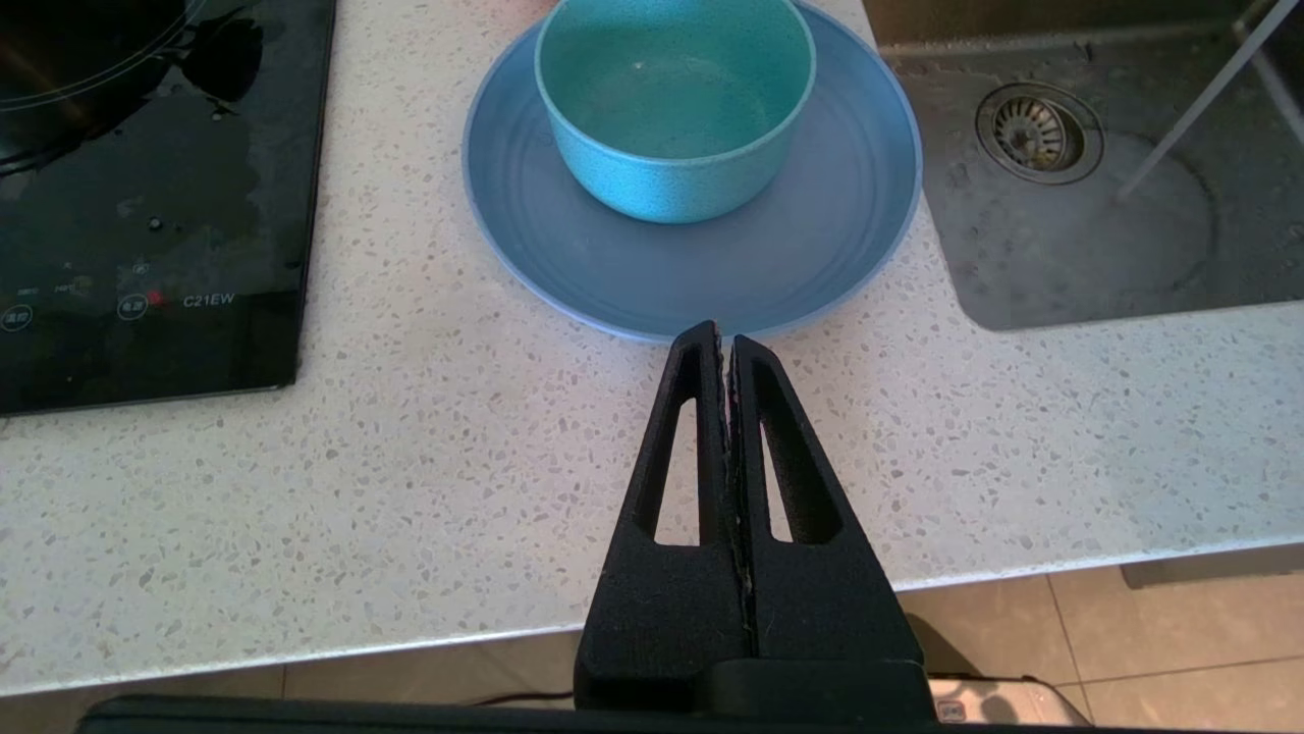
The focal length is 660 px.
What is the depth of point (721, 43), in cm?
31.3
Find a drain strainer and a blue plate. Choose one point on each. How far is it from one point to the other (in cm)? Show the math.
Drain strainer: pixel (1039, 125), depth ≈ 34.2 cm
Blue plate: pixel (754, 268), depth ≈ 29.4 cm
Gap across the image ≈ 17.7 cm
Depth gap = 34.2 - 29.4 = 4.8 cm
Straight-line distance = √(gap across the image² + depth gap²) = √(17.7² + 4.8²) = 18.3 cm
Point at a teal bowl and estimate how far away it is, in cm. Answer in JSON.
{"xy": [672, 77], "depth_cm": 32.6}
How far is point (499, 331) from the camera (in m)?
0.293
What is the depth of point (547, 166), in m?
0.315
